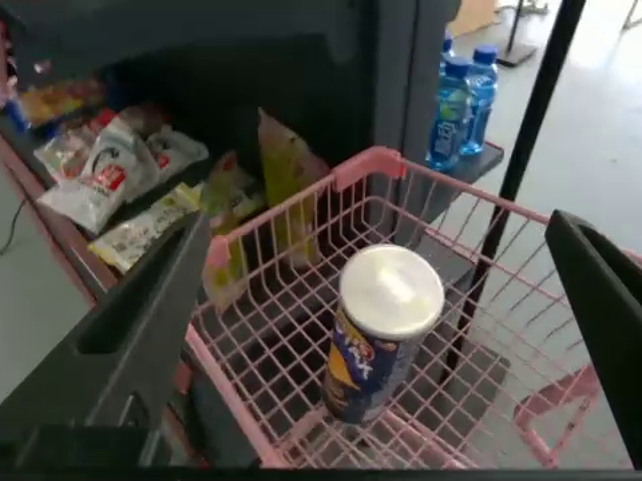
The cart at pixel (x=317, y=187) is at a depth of 472 mm.
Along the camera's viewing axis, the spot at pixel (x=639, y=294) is 90 mm out.
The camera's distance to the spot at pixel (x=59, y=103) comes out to 928 mm.
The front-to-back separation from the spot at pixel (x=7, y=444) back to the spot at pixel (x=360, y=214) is 506 mm.
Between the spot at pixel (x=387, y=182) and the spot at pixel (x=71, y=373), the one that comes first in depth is the spot at pixel (x=71, y=373).
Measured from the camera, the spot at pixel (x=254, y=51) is 573 mm away.
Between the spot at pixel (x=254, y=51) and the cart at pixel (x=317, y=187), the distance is 229 mm.
